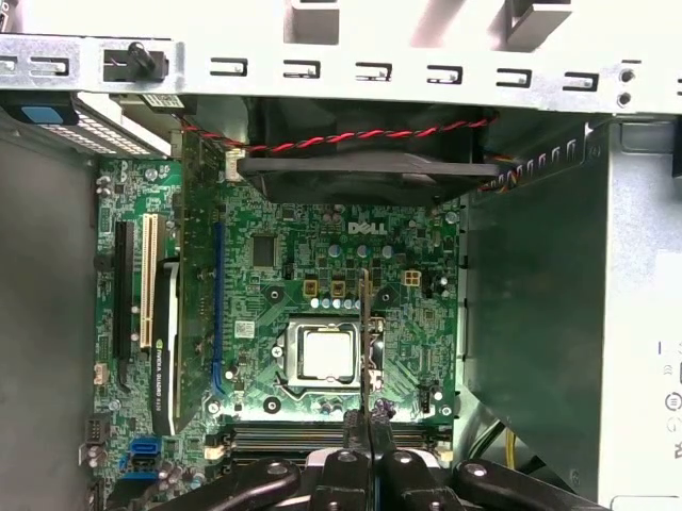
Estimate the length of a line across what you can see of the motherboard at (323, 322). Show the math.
True span ~ 24.3 cm
Edges: (96, 317), (455, 325)
Span in the image = sqrt((455 - 96)**2 + (325 - 317)**2) = 359 px
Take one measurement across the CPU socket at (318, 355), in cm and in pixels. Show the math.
True span ~ 4.8 cm
Edges: (318, 316), (318, 388)
Span in the image = 388 - 316 = 72 px
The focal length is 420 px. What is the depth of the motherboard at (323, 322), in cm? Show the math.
Depth = focal length * true span / span in the image = 420 * 24.3 / 359 = 28.4 cm
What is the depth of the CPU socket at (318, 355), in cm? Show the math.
Depth = focal length * true span / span in the image = 420 * 4.8 / 72 = 28.0 cm
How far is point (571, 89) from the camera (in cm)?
13.2
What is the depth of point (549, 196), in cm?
18.7
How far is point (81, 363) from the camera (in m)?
0.272
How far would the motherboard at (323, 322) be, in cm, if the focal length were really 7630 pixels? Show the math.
Depth = focal length * true span / span in the image = 7630 * 24.3 / 359 = 516.5 cm
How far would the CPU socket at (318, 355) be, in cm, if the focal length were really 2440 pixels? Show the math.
Depth = focal length * true span / span in the image = 2440 * 4.8 / 72 = 162.7 cm
